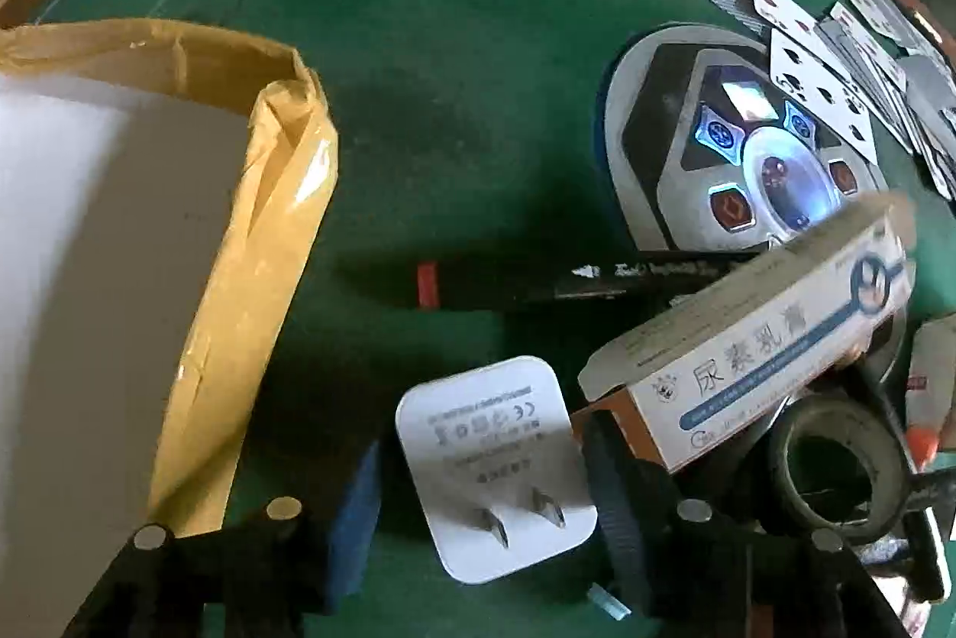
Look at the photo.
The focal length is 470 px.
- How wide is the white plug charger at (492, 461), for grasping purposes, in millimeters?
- Around 36mm, I'd say.
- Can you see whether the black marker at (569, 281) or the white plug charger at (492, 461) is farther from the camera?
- The black marker is the farther one.
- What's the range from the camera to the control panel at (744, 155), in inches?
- Close to 6.8in.
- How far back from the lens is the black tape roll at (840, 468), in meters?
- It's 0.127m away.
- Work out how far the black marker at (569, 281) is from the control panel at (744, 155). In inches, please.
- About 4.5in, straight-line.
